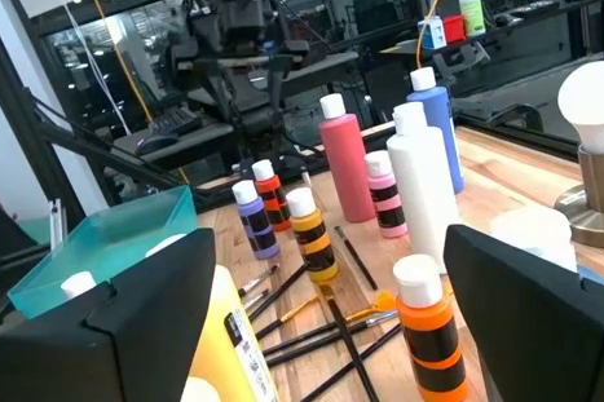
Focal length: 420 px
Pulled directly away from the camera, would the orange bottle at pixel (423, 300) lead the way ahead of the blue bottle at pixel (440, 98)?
No
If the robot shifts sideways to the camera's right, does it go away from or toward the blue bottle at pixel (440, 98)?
Toward
